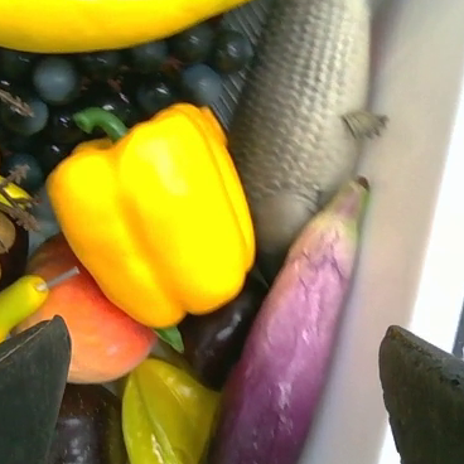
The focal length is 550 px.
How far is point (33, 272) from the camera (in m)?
0.232
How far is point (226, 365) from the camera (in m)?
0.252
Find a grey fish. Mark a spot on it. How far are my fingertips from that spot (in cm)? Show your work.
Where the fingertips would meet: pixel (221, 340), depth ~ 14.9 cm
Grey fish: pixel (303, 121), depth ~ 23.1 cm
Ahead = object depth - fingertip depth = 23.1 - 14.9 = 8.2 cm
Right of the fingertips ~ 3.4 cm
Down from the fingertips ~ -8.2 cm
Straight-line distance = sqrt(ahead**2 + right**2 + down**2) = sqrt(8.2**2 + 3.4**2 + (-8.2)**2) = 12.1 cm
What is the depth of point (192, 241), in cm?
20.2
